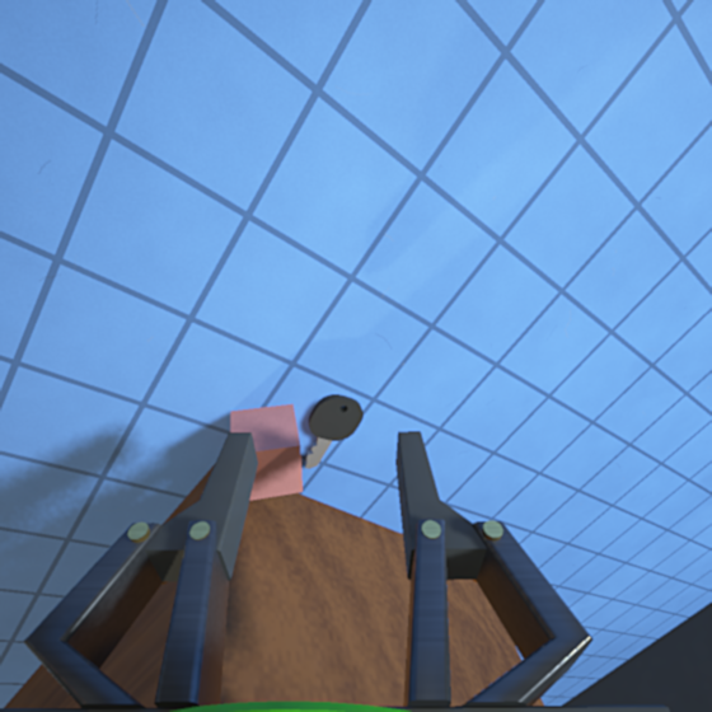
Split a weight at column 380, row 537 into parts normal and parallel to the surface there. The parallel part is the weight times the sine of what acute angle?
Around 90 degrees
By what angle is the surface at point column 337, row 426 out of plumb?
Around 90 degrees
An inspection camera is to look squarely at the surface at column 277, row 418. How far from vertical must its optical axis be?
Around 90 degrees
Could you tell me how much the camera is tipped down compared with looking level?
Around 56 degrees
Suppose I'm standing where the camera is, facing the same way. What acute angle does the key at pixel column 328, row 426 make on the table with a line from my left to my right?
Around 61 degrees
